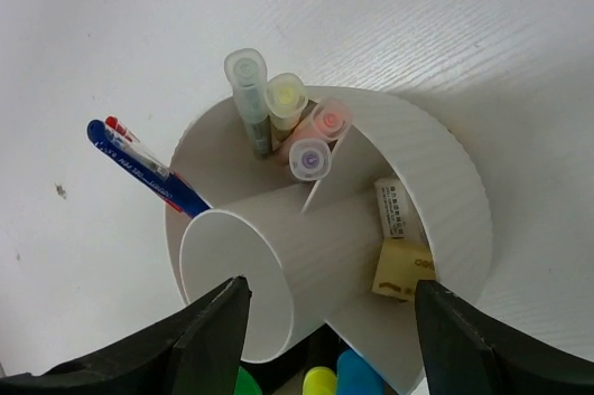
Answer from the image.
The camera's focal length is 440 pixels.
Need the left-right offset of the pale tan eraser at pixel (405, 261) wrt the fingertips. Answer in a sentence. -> The arm's lateral step to align the jaws with the pale tan eraser at pixel (405, 261) is 3.1 cm to the right.
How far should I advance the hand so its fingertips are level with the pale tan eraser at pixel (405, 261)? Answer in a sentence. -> The approach-axis offset between the TCP and the pale tan eraser at pixel (405, 261) is 2.9 cm.
